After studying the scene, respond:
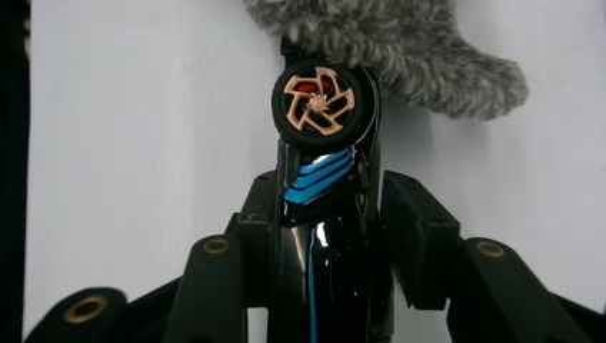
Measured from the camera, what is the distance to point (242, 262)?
0.210 ft

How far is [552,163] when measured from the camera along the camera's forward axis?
141 millimetres

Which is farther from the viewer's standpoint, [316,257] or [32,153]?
[32,153]

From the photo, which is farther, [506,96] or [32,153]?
[32,153]

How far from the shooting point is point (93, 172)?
130 mm

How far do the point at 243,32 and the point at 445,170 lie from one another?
112 mm

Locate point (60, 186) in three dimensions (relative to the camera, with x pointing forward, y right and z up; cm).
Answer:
(12.9, -10.1, -0.6)

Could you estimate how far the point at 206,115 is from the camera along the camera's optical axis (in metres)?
0.137

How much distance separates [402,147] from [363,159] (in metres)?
0.068

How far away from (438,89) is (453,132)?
0.220 feet

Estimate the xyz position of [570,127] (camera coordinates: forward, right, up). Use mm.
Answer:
(144, 126, 21)

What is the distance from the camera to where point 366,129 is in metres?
0.078

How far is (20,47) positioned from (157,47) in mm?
177

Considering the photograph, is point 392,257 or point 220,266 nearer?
point 220,266

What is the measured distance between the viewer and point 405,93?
0.085m

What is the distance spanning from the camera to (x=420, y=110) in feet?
0.468

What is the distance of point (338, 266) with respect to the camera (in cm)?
7.2
